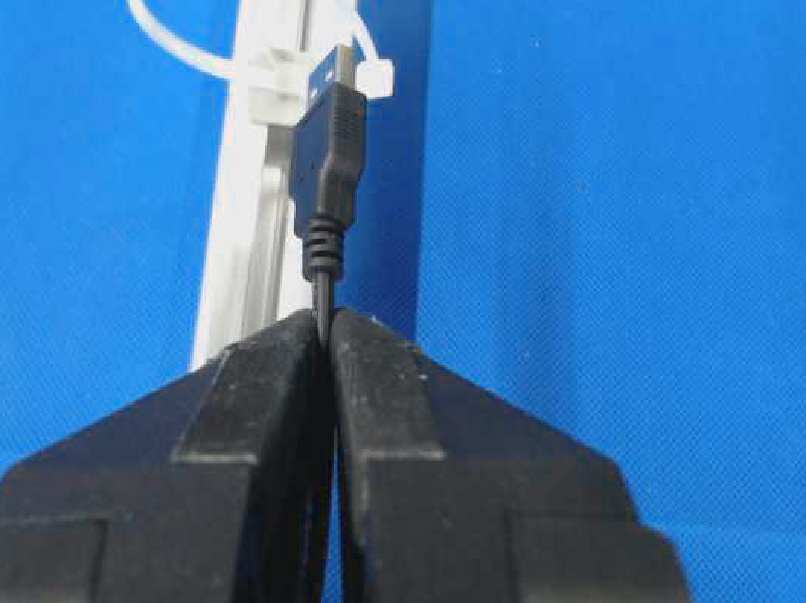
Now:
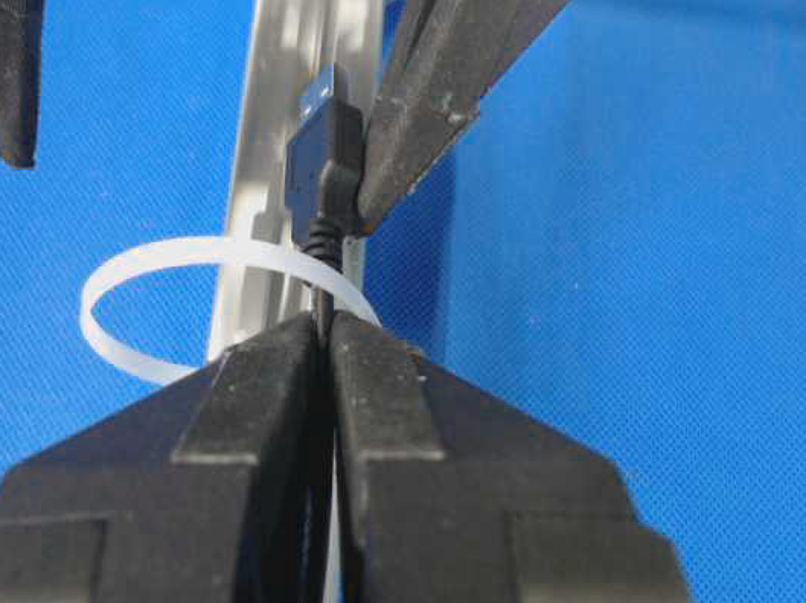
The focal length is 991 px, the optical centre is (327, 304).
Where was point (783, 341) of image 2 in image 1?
[711, 89]
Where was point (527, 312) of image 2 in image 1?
[496, 64]
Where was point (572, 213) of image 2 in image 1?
out of view
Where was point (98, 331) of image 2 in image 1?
[146, 16]
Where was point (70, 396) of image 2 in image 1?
[115, 121]
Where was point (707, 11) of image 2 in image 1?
out of view
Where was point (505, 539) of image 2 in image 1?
on the gripper
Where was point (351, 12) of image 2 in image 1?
out of view
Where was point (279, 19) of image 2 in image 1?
out of view
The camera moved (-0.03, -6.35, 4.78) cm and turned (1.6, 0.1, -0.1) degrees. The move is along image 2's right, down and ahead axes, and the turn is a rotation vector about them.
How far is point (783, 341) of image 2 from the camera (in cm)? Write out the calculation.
Same point in image 1: (711, 89)
Lens distortion: small
Without the rotation = (711, 89) rotated by (-1.6, -0.1, 0.1) degrees = (707, 119)
Shift in y = 119 − 341 = -222 px
Pixels from centre = 119 − 304 = -185 px
Depth = (focal length × move down − pixels from centre × move ahead) ÷ shift = (991 × (-6.35) − (-185) × 4.78) ÷ (-222) = (-6292.85 − (-884.3)) ÷ (-222) = -5408.55 ÷ (-222) = 24.4 cm
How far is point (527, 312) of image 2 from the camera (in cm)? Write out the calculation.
Same point in image 1: (496, 64)
Lens distortion: small
Without the rotation = (496, 64) rotated by (-1.6, -0.1, 0.1) degrees = (494, 93)
Shift in y = 93 − 312 = -219 px
Pixels from centre = 93 − 304 = -211 px
Depth = (focal length × move down − pixels from centre × move ahead) ÷ shift = (991 × (-6.35) − (-211) × 4.78) ÷ (-219) = (-6292.85 − (-1008.58)) ÷ (-219) = -5284.27 ÷ (-219) = 24.1 cm
